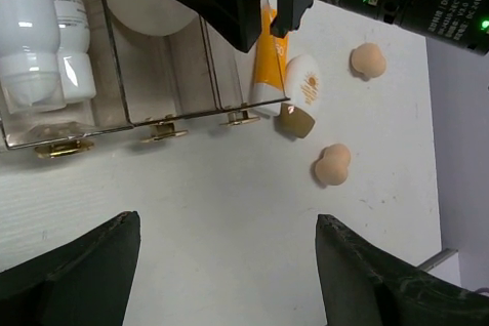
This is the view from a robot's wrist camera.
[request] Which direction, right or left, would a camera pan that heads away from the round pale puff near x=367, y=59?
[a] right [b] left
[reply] [b]
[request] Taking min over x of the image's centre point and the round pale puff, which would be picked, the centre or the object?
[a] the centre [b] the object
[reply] [a]
